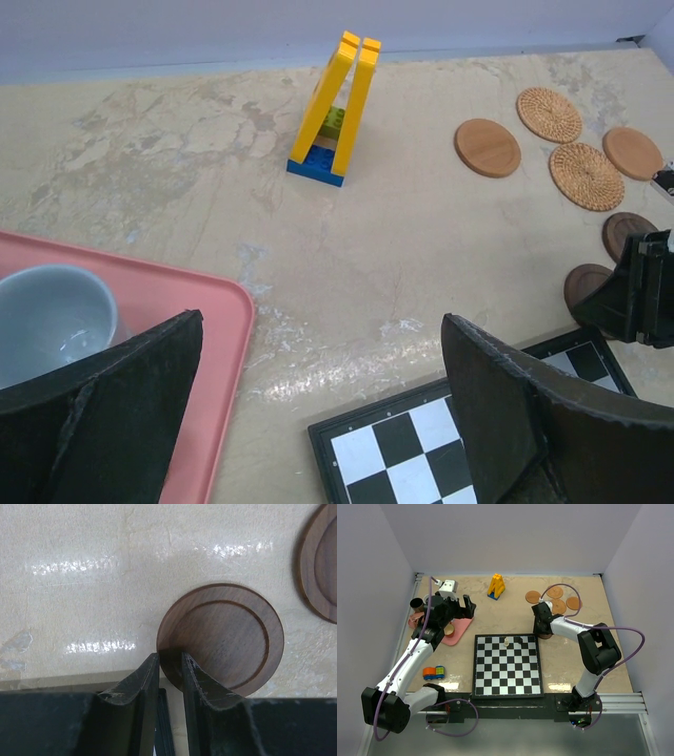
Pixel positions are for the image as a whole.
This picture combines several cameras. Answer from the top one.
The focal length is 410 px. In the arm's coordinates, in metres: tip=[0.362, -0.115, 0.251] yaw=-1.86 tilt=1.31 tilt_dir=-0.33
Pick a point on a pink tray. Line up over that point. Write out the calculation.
Pink tray: at (227, 315)
Where the gripper would land: (287, 404)
Offset right in the picture ~ -0.059 m
Offset up in the picture ~ 0.075 m
Picture right, in the arm's axes = (cos(yaw), sin(yaw)) = (cos(-1.86), sin(-1.86)) = (-0.285, -0.958)
Picture up, in the arm's axes = (-sin(yaw), cos(yaw)) = (0.958, -0.285)
Move = offset right * picture right + offset up * picture up = -0.059 * (-0.285, -0.958) + 0.075 * (0.958, -0.285) = (0.089, 0.035) m
Goal = tip + move = (0.362, -0.115) + (0.089, 0.035) = (0.451, -0.080) m
Length of the move = sqrt(0.089**2 + 0.035**2) = 0.096 m
Lined up before the move (within 0.02 m)? 0.096 >= 0.02, so no
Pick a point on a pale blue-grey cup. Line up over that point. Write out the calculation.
Pale blue-grey cup: at (53, 310)
Where the gripper would land: (287, 404)
Offset right in the picture ~ -0.180 m
Offset up in the picture ~ 0.056 m
Picture right, in the arm's axes = (cos(yaw), sin(yaw)) = (cos(-1.86), sin(-1.86)) = (-0.285, -0.958)
Picture up, in the arm's axes = (-sin(yaw), cos(yaw)) = (0.958, -0.285)
Move = offset right * picture right + offset up * picture up = -0.180 * (-0.285, -0.958) + 0.056 * (0.958, -0.285) = (0.105, 0.156) m
Goal = tip + move = (0.362, -0.115) + (0.105, 0.156) = (0.467, 0.041) m
Length of the move = sqrt(0.105**2 + 0.156**2) = 0.188 m
Lined up before the move (within 0.02 m)? 0.188 >= 0.02, so no
